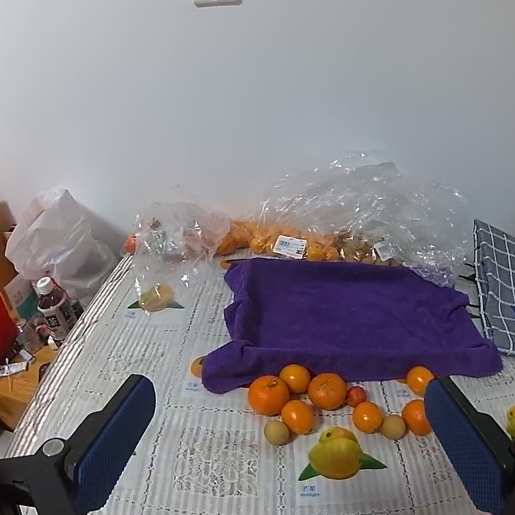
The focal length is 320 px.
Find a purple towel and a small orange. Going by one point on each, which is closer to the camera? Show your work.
Purple towel: pixel (355, 320), depth: about 45.7 cm
Small orange: pixel (268, 394), depth: about 30.9 cm
Depths: 30.9 < 45.7
Closer: small orange
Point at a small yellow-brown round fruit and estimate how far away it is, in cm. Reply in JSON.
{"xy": [276, 431], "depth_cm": 28.7}
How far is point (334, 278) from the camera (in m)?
0.53
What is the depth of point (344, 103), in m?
0.55
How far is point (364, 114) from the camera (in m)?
0.56
